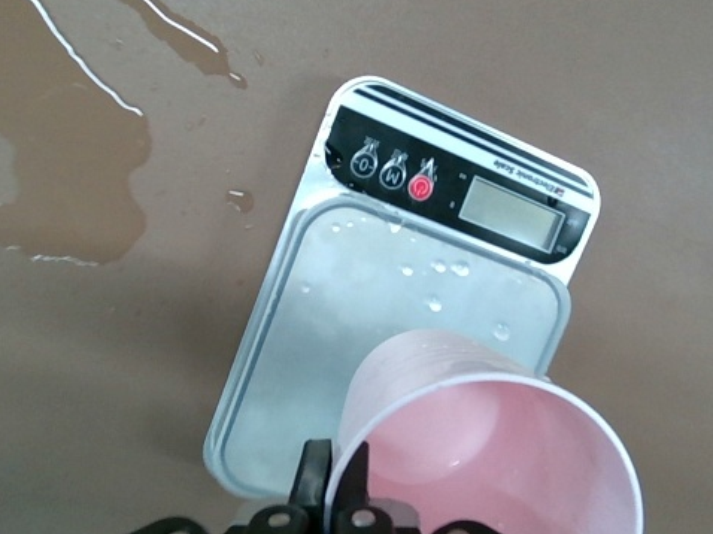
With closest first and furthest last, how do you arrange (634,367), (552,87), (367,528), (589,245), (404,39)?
(367,528) → (404,39) → (552,87) → (589,245) → (634,367)

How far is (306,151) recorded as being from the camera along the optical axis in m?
0.272

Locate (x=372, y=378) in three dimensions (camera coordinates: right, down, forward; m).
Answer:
(0.006, 0.039, 0.206)

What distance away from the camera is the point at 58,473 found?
283 millimetres

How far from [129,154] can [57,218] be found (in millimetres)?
42

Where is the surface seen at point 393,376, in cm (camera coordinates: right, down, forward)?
(1.2, 3.5, 18.5)

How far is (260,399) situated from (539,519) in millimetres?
127

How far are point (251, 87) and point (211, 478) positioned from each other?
7.71 inches

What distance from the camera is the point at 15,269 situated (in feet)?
0.846

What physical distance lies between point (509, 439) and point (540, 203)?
0.386 feet

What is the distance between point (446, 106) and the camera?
261mm

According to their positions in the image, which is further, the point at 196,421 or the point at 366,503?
the point at 196,421

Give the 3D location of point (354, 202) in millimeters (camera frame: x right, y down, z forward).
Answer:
(-1, -28, 252)

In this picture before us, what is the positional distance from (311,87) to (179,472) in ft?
0.660

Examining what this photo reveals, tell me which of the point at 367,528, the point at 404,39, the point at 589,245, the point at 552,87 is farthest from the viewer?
the point at 589,245

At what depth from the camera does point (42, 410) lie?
0.900ft

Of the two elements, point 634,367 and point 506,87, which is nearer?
point 506,87

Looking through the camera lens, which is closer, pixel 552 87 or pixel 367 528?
pixel 367 528

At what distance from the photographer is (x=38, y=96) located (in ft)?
0.798

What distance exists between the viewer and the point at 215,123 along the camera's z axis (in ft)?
0.854

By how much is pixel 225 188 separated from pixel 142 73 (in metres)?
0.060

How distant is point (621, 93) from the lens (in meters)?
0.298

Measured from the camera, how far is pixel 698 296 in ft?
1.111
